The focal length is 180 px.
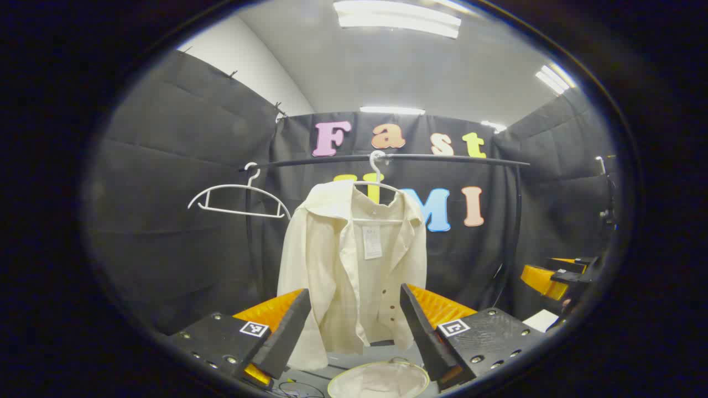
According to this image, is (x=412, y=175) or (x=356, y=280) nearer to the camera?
(x=356, y=280)

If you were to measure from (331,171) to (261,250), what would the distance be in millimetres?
813

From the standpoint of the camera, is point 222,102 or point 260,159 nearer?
point 222,102

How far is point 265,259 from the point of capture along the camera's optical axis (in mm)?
1091

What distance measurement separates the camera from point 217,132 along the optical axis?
0.769 meters

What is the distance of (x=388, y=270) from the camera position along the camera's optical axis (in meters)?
0.501

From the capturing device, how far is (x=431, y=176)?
1060 mm

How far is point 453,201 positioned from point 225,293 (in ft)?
5.155

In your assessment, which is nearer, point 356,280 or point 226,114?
point 356,280

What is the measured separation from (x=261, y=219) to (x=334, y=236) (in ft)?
3.205

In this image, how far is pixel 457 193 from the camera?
39.70 inches

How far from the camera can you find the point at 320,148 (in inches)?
49.80

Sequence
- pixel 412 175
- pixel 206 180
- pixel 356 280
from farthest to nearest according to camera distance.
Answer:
pixel 412 175, pixel 206 180, pixel 356 280

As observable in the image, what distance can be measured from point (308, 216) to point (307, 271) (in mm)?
122

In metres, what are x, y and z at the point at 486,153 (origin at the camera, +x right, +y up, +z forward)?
(0.916, 0.378, 0.921)

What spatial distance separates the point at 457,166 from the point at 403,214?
2.783ft

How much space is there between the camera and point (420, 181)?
1071mm

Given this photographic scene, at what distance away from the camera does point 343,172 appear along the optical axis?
118.8 cm

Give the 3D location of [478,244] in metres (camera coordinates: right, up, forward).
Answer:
(0.847, -0.324, 0.946)

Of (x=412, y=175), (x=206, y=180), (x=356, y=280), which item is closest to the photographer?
(x=356, y=280)

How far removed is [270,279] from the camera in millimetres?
1064

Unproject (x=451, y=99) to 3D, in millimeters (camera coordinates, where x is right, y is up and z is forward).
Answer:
(1556, 1855, 2043)

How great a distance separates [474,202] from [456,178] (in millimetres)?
224
